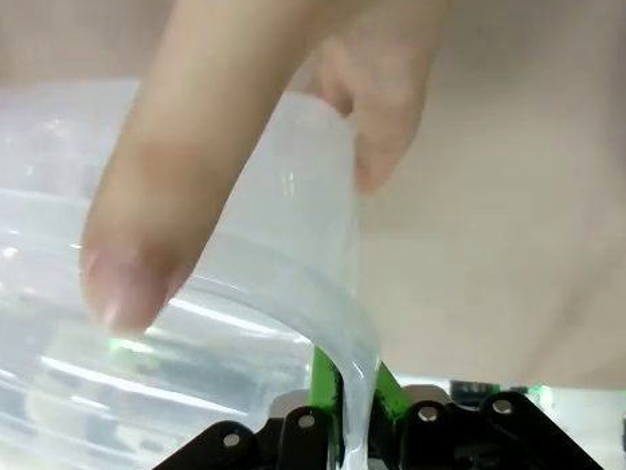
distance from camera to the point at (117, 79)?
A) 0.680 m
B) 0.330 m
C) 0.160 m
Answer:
B
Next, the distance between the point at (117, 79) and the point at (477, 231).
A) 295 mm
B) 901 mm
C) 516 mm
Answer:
A
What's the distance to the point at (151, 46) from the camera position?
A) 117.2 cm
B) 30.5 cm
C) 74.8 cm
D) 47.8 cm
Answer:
B
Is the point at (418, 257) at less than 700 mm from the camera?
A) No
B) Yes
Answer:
B
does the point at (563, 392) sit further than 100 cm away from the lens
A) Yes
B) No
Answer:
B
